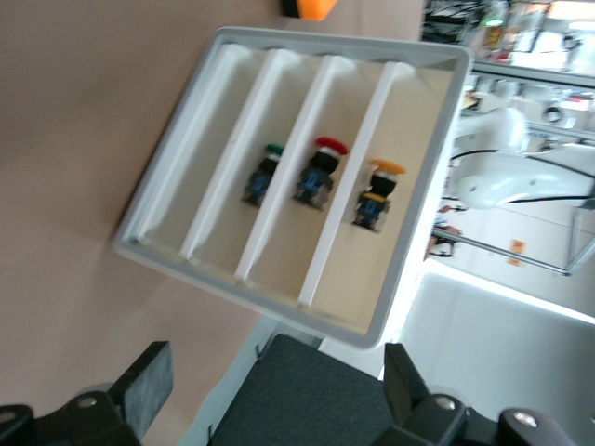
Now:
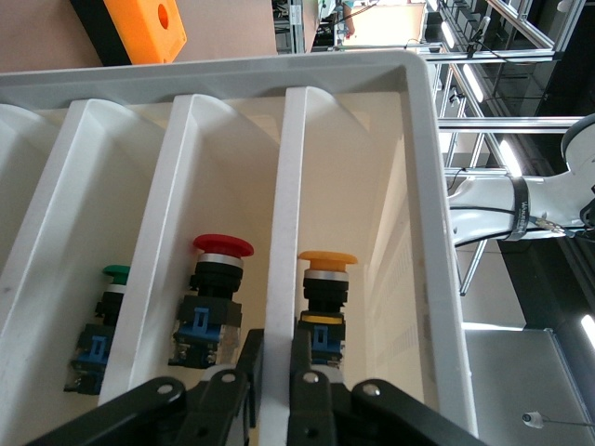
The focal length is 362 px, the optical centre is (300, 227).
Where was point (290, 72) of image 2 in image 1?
[393, 51]
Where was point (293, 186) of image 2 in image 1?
[373, 118]
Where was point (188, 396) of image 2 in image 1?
on the gripper
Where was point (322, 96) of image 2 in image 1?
[407, 68]
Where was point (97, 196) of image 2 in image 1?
[271, 104]
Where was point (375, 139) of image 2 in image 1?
[436, 99]
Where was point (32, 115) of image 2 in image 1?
[245, 52]
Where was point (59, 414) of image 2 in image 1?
[237, 209]
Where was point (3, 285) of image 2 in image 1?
[231, 139]
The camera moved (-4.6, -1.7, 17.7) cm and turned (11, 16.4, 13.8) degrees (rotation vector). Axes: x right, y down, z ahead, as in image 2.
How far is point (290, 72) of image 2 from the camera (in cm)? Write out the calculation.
Match in image 1: (393, 51)
Lens distortion: small
Corrected for the turn = (393, 51) rotated by (-11, -16.4, -13.8) degrees = (253, 129)
Parallax in y = 129 − 72 = 57 px
Pixels from centre = 129 − 227 = -98 px
Depth = (focal length × move down − pixels from centre × move ahead) ÷ parallax = (362 × (-1.7) − (-98) × 17.7) ÷ 57 = (-615.4 − (-1734.6)) ÷ 57 = 1119.2 ÷ 57 = 19.6 cm
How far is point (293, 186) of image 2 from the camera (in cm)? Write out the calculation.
Match in image 1: (373, 118)
Lens distortion: small
Corrected for the turn = (373, 118) rotated by (-11, -16.4, -13.8) degrees = (250, 190)
Parallax in x = 250 − 293 = -43 px
Pixels from centre = 250 − 300 = -50 px
Depth = (focal length × move right − pixels from centre × move ahead) ÷ parallax = (362 × (-4.6) − (-50) × 17.7) ÷ (-43) = (-1665.2 − (-885)) ÷ (-43) = -780.2 ÷ (-43) = 18.1 cm
